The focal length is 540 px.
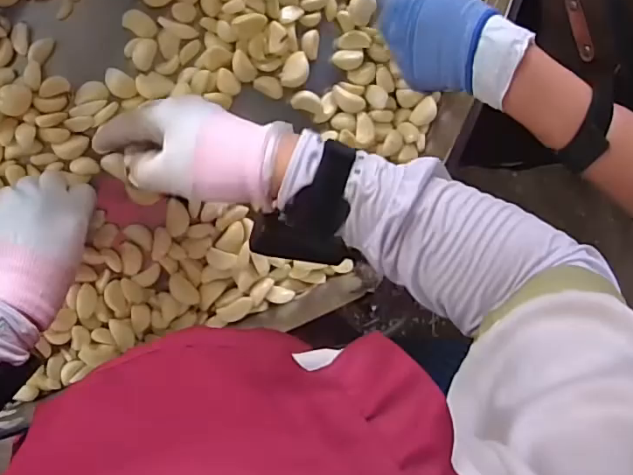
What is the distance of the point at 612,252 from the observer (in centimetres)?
193.7

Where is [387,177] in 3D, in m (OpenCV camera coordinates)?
(0.047, -0.037, 0.345)

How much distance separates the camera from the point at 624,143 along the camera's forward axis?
0.356m

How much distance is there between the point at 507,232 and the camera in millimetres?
332

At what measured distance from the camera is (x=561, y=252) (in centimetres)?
32.5

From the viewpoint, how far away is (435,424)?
0.628 feet

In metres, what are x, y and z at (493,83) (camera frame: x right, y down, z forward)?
(0.138, -0.106, 0.374)

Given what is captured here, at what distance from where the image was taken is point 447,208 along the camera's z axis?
0.339 meters

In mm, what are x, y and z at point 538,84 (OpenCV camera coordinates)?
(170, -102, 359)

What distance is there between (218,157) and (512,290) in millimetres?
211

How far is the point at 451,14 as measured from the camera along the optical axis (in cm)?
37.3

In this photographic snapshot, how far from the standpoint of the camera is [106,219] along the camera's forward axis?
17.29 inches

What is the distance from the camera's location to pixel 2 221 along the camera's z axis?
33.8cm
